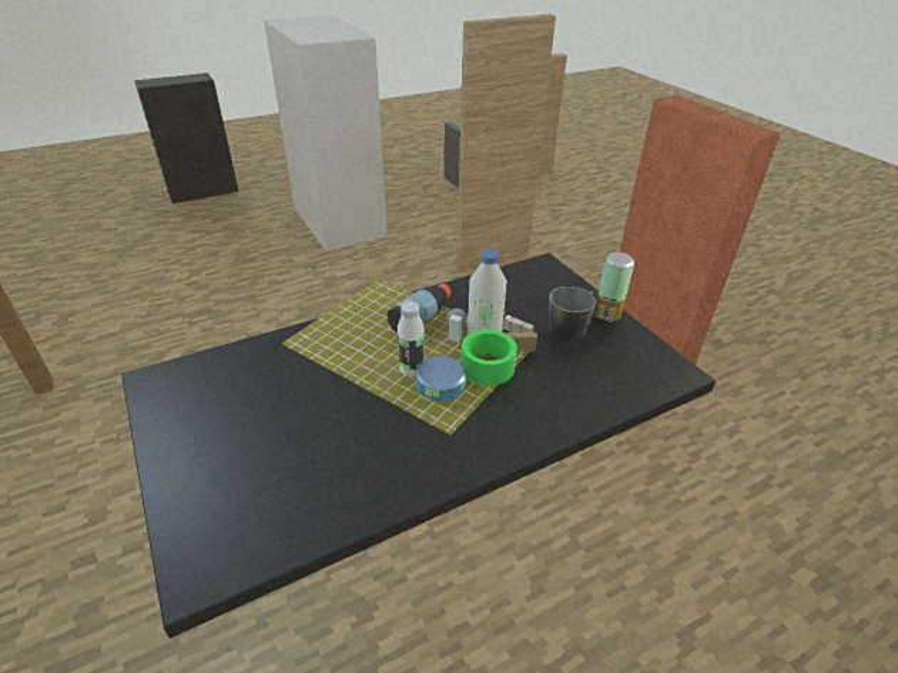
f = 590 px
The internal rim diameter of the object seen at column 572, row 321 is 8.3 cm.
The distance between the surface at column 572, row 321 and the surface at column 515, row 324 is 10.8 cm.
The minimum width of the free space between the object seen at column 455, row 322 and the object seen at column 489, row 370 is 3.9 cm.
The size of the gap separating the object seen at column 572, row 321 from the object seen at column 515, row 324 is 3.6 cm.
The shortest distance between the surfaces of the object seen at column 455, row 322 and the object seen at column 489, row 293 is 1.2 cm.
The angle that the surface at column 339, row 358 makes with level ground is 0 deg.
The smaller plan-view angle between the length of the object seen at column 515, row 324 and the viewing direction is 55 deg.
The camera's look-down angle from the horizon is 38 deg.
